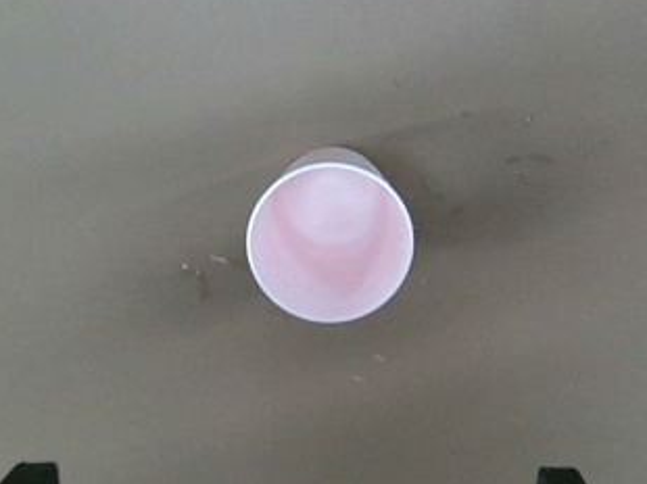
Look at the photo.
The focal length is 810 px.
Guess how far pixel (600, 65) is from the lens. No need to be exact.
42cm
What distance separates pixel (508, 270) from the camera? No need to be exact.
46cm
Estimate the distance from the camera to the cup located at (330, 236). No need to be exact.
44cm
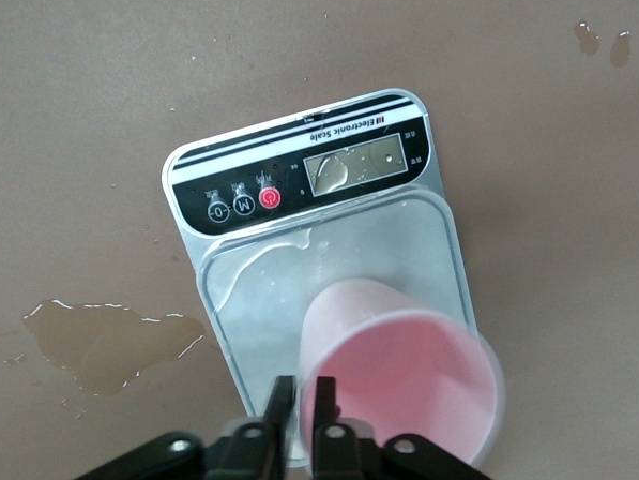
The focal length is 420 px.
Guess how far pixel (597, 236) is from the lens. No need to be exact.
26cm
What distance separates the scale located at (306, 177) from the camera? No need to be exact.
22cm
Estimate the distance from the camera to pixel (107, 51). No need to be exact.
23cm
